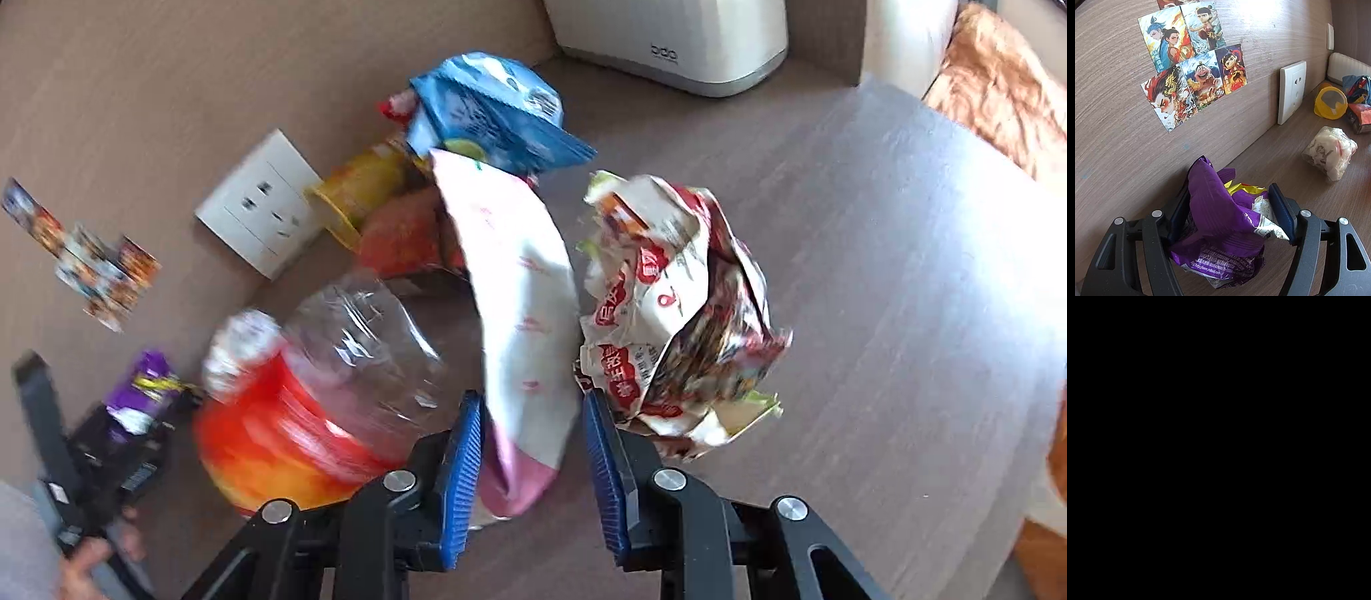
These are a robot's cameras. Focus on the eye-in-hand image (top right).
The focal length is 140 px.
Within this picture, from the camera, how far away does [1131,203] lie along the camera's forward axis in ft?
0.309

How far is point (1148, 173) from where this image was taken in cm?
9.6

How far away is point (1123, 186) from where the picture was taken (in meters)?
0.084

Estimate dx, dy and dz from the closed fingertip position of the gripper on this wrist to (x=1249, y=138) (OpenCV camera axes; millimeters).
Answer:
(27, -50, 42)

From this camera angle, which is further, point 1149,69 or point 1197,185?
point 1197,185

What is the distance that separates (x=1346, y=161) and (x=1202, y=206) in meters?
0.142

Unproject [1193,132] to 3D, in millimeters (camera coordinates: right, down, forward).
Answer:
(-24, -12, 110)

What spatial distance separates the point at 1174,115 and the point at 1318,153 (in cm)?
13.9

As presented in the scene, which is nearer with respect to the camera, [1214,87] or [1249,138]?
[1214,87]

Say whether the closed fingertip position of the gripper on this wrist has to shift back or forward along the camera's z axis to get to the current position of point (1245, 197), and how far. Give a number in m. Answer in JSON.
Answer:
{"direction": "back", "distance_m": 0.029}

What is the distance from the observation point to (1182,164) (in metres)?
0.118

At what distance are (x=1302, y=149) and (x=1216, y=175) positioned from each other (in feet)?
0.416

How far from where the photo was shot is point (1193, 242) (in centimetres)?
5.9

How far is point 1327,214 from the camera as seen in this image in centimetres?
9.7

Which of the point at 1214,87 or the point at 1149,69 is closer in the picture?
the point at 1149,69

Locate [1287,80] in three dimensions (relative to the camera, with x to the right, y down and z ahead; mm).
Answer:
(81, -87, 148)

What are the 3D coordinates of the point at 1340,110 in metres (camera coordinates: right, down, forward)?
(0.193, -0.066, 0.165)

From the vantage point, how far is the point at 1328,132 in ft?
0.394

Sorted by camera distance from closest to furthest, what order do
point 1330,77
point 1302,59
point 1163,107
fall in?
point 1163,107 → point 1302,59 → point 1330,77

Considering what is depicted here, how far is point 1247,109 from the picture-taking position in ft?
0.465

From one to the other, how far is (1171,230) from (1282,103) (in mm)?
185

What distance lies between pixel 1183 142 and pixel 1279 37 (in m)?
0.156

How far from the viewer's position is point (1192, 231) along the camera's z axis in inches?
2.73

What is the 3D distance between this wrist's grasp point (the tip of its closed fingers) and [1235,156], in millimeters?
50

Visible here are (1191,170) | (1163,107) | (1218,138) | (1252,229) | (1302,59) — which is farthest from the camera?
(1302,59)

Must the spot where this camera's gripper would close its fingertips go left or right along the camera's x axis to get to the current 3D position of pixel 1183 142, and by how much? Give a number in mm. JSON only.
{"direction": "left", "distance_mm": 37}

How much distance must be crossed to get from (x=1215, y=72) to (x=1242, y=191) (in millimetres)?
94
